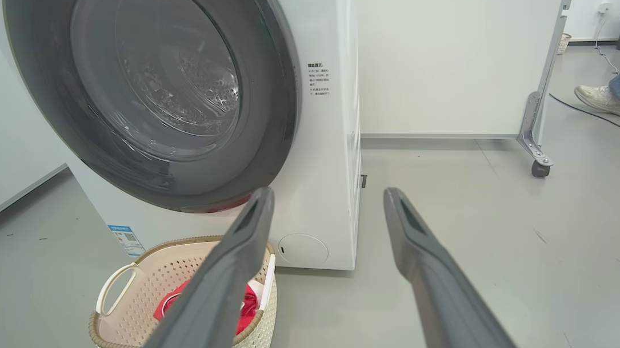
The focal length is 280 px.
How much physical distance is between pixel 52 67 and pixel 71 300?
530 millimetres

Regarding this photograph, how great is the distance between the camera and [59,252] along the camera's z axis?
80.2 cm

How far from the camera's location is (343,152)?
1.435 ft

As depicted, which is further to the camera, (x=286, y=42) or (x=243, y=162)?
(x=243, y=162)

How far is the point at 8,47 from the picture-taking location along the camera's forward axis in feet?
1.485

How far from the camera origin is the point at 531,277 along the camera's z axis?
53.8 cm

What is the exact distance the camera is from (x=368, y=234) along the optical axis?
71.2 cm

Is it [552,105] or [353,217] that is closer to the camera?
[353,217]

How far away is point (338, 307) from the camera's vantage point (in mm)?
541

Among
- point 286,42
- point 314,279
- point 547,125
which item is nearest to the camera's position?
point 286,42

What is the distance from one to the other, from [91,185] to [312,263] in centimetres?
48.7

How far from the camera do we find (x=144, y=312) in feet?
1.671

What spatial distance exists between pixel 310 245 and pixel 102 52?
480mm

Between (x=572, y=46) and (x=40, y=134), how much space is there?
3.736 metres

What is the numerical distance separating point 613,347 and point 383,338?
1.232ft

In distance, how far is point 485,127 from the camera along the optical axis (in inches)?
37.07

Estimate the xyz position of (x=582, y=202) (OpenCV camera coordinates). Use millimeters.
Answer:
(733, 74, 707)

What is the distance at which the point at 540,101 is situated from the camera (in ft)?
2.831

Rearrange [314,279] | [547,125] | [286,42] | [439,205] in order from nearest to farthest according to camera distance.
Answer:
1. [286,42]
2. [314,279]
3. [439,205]
4. [547,125]

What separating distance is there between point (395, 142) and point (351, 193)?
28.12 inches

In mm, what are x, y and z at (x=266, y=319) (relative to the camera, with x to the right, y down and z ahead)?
(-68, 227, 425)

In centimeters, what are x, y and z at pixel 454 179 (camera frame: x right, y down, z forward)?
(45.7, 1.8, 87.2)

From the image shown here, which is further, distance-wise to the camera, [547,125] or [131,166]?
[547,125]
